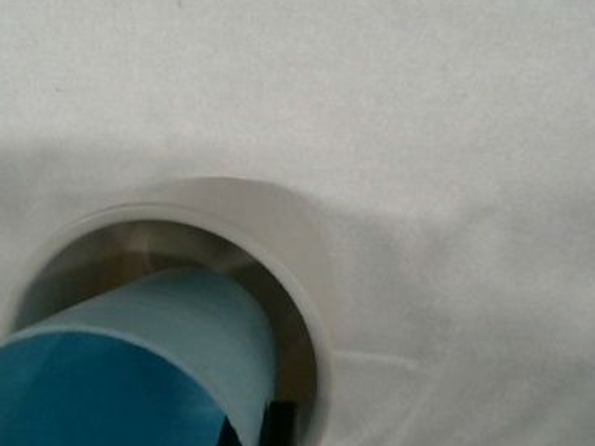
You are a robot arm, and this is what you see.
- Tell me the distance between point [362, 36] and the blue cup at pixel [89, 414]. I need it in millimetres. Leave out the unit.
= 161
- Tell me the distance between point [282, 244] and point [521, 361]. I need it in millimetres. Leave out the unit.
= 105
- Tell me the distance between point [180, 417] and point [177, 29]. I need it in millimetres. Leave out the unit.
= 144
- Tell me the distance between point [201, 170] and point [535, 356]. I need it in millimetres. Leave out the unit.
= 150
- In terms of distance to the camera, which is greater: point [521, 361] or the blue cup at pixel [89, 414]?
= point [521, 361]
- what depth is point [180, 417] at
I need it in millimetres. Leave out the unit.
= 221
